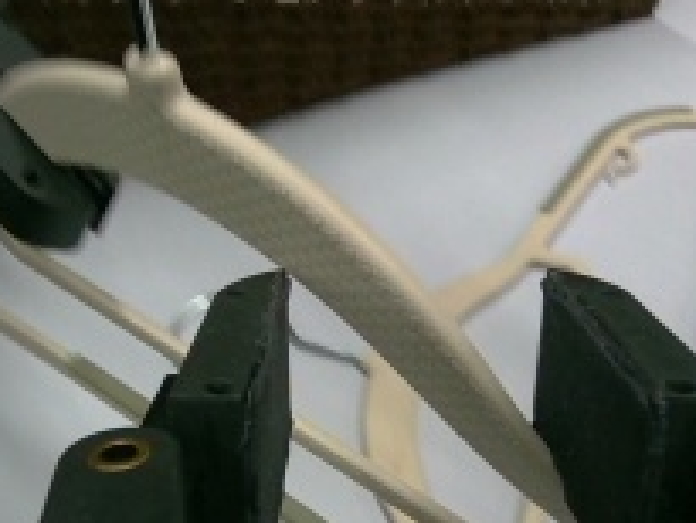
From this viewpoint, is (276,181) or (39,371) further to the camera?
(39,371)

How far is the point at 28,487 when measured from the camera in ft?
0.80

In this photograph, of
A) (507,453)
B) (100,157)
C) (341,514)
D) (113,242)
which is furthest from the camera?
(113,242)

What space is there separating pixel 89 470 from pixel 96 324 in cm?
24.0

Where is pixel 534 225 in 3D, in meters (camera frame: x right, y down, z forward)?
(0.082, -0.015, 0.323)

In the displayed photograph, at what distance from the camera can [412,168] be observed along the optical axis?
35.9 cm

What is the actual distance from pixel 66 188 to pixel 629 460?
10.5cm

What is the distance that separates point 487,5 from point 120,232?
0.739ft

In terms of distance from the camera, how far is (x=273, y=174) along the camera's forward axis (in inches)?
4.25

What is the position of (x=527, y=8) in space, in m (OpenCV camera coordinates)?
(0.100, -0.140, 0.412)

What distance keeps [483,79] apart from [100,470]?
37.8 centimetres

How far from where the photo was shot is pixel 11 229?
0.462ft

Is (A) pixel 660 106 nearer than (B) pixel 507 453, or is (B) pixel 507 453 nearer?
(B) pixel 507 453

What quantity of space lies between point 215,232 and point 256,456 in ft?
0.86

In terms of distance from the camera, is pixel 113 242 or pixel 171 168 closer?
pixel 171 168

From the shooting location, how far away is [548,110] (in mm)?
389

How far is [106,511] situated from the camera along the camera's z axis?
6.3 centimetres

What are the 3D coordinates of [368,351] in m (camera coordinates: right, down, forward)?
(0.008, 0.034, 0.277)

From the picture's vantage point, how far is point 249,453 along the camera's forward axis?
2.99 inches

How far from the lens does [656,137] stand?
1.217ft

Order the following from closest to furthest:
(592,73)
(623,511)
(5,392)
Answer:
1. (623,511)
2. (5,392)
3. (592,73)

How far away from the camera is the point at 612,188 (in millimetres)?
344

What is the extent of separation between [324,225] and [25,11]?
253 millimetres
